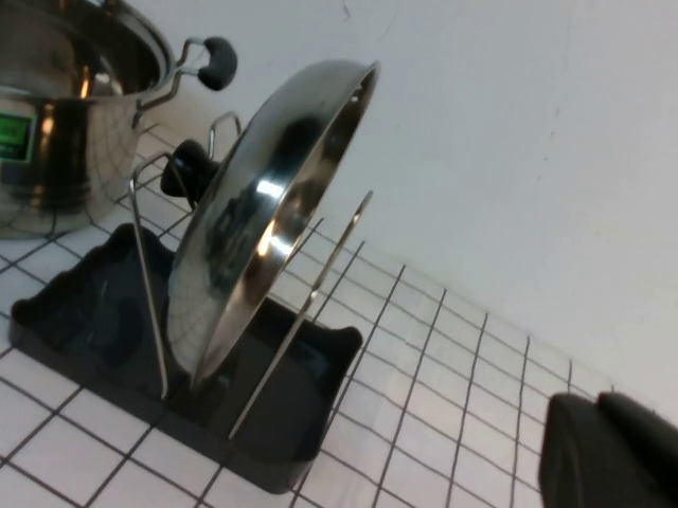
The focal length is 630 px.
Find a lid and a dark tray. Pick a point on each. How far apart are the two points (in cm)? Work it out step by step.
Lid: pixel (252, 214), depth ≈ 28.9 cm
Dark tray: pixel (86, 325), depth ≈ 43.2 cm
Gap across the image ≈ 14.4 cm
Depth gap = 43.2 − 28.9 = 14.3 cm
Distance = √(gap across the image² + depth gap²) = √(14.4² + 14.3²) = 20.3 cm
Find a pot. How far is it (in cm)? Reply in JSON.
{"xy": [86, 64], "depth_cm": 54.2}
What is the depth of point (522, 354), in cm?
63.5
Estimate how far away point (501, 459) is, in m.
0.51
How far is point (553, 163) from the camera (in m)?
0.58
